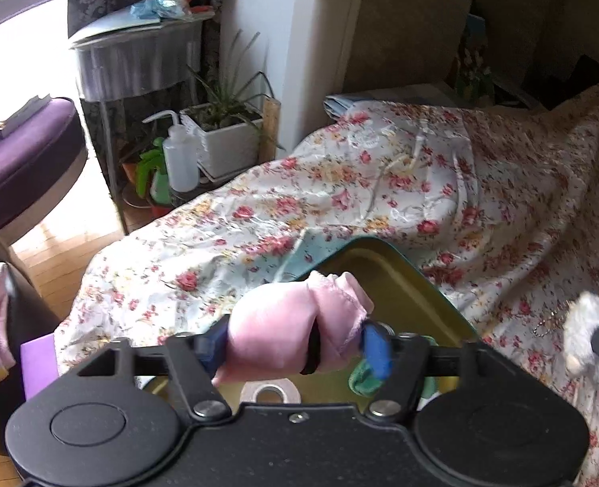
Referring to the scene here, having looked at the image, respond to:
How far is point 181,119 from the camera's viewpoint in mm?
532

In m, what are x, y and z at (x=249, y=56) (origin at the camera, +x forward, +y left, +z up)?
(0.501, 0.099, 0.369)

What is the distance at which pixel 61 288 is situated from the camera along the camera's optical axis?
655 millimetres

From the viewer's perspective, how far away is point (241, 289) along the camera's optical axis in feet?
0.983

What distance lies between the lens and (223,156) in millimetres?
523

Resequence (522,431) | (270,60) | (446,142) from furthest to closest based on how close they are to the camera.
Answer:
(270,60), (446,142), (522,431)

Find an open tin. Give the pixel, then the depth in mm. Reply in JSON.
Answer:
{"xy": [376, 266], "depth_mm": 325}

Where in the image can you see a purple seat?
(16, 150)

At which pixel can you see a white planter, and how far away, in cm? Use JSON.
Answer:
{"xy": [228, 138], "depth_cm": 50.2}

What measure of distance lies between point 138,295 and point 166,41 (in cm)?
52.2

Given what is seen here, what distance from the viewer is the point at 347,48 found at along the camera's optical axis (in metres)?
0.364

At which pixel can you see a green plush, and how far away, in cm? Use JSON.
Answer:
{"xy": [362, 380], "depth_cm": 22.5}

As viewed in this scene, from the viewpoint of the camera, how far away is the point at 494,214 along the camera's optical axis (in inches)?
11.95

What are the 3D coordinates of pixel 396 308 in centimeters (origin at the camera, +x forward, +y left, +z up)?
(30.1, -10.3, -6.9)

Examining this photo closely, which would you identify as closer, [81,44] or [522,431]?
[522,431]

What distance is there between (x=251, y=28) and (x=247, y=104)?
0.525 feet

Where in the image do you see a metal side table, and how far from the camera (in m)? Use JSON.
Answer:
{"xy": [136, 66], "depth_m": 0.466}

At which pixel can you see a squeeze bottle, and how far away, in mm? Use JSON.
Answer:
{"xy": [180, 158], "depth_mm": 510}

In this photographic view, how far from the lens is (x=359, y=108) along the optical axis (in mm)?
357

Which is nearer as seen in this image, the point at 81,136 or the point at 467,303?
the point at 467,303

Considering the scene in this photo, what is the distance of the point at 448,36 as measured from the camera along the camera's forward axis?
1.470 feet

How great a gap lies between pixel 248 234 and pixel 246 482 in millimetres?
315

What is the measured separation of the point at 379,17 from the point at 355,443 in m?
0.504
